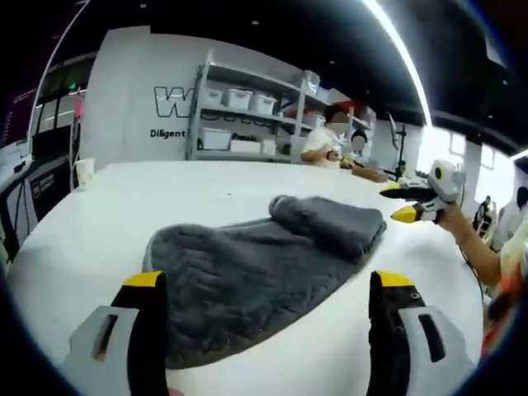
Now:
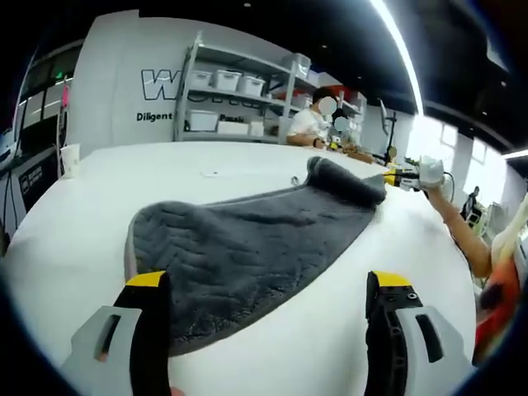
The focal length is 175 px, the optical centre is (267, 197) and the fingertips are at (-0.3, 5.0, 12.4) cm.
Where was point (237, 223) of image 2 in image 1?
[252, 245]
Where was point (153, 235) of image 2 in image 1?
[170, 256]
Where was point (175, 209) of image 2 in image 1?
[191, 231]
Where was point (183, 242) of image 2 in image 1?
[199, 264]
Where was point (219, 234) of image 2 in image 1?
[235, 256]
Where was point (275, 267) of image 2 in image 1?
[288, 288]
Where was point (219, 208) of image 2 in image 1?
[234, 231]
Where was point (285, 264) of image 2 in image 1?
[296, 285]
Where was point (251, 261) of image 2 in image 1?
[264, 282]
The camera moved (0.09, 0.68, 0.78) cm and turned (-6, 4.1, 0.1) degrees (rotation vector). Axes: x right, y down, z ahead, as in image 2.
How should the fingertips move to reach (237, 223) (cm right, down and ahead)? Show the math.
In image 1: (252, 245)
Lens distortion: small
With the camera's turn undone = (252, 245) rotated by (6, -4.1, -0.1) degrees = (240, 226)
Disparity in x = 240 - 237 = 3 px, too small to triangulate
Estimated depth: about 21.0 cm
Right of the camera = (x - centre x) * depth / focal length = (237 - 267) * 21.0 / 175 = -3.6 cm
Down from the camera = (y - centre y) * depth / focal length = (223 - 197) * 21.0 / 175 = 3.1 cm
Offset = (right, down, depth) - fingertips = (-3.6, 3.1, 21.0) - (-0.3, 5.0, 12.4) = (-3.3, -1.9, 8.6) cm
If I closed now, would that point be between the fingertips? no
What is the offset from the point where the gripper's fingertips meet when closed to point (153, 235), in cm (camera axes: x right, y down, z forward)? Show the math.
In image 1: (170, 256)
Lens distortion: too large to triangulate
Estimated depth: about 15.0 cm
Right of the camera: about -11.8 cm
Down from the camera: about 3.9 cm
Offset = (right, down, depth) - fingertips = (-11.8, 3.9, 15.0) - (-0.3, 5.0, 12.4) = (-11.5, -1.1, 2.6) cm
If I closed now, would that point be between the fingertips? no
